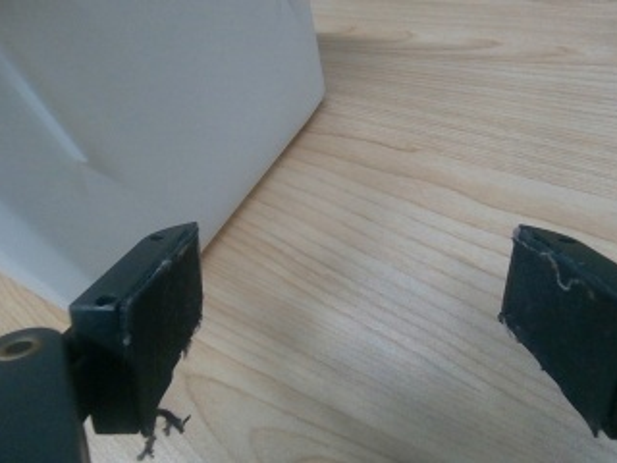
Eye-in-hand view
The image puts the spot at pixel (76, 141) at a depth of 11.4 centimeters.
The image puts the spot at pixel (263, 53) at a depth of 16.4 centimeters.
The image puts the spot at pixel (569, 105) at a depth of 18.2 centimeters.
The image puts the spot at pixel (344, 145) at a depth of 19.8 centimeters.
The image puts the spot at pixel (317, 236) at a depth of 16.6 centimeters.
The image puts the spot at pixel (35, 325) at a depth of 16.9 centimeters.
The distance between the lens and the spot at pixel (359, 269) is 15.2 centimeters.
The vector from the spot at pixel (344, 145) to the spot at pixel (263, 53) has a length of 5.7 centimeters.
